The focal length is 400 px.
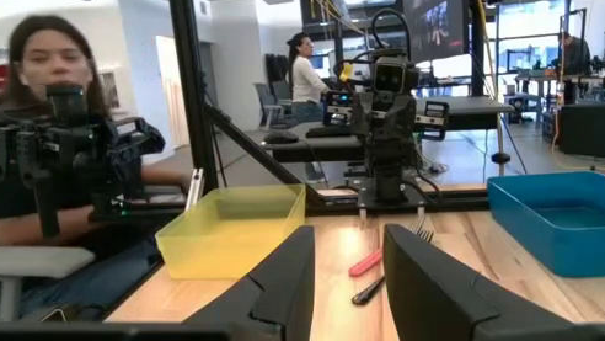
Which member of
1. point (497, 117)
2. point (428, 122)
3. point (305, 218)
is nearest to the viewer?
point (428, 122)

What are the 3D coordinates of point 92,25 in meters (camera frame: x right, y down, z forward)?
(-2.578, -1.788, 4.979)

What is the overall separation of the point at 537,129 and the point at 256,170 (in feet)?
16.828

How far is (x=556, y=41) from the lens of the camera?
4722 millimetres

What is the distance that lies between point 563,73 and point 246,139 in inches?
192.56

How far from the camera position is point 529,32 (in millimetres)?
4859

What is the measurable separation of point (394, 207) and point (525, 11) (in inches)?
206.77

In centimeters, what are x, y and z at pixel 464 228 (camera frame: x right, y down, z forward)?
(27.0, 9.6, 65.5)

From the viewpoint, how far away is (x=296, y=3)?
5.613m

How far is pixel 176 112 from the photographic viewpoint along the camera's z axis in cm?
557.2

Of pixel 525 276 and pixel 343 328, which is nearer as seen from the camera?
pixel 343 328

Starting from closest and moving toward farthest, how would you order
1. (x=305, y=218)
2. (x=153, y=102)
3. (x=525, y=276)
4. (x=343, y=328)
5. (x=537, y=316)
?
1. (x=537, y=316)
2. (x=343, y=328)
3. (x=525, y=276)
4. (x=305, y=218)
5. (x=153, y=102)

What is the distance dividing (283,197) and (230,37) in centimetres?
529.7

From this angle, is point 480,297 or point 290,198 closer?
point 480,297

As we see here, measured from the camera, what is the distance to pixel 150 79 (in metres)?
5.416

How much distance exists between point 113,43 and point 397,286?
5739 millimetres

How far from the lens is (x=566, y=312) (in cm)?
41.5

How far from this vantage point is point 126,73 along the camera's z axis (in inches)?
202.40

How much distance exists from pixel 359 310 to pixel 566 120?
4655mm

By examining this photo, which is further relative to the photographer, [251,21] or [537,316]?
[251,21]

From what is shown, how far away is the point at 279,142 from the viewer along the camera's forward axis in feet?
4.339

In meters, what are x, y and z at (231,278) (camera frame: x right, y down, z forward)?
(-0.098, 0.151, 0.562)

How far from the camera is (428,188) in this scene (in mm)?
826
